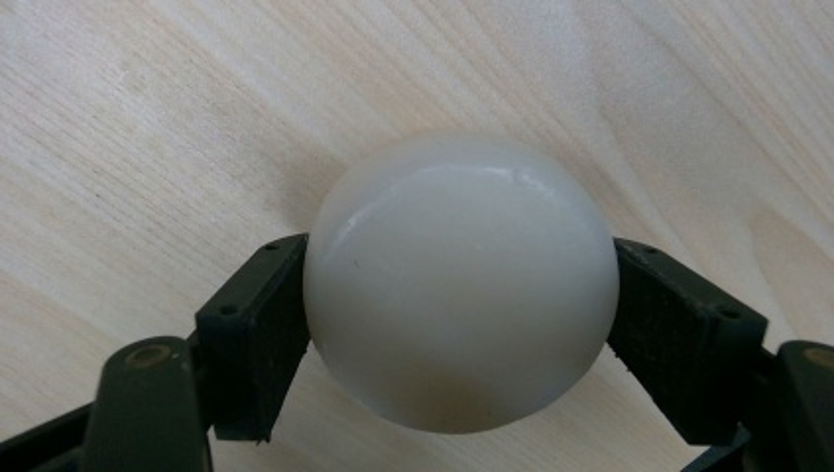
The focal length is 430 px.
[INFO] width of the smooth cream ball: 2.2 inches
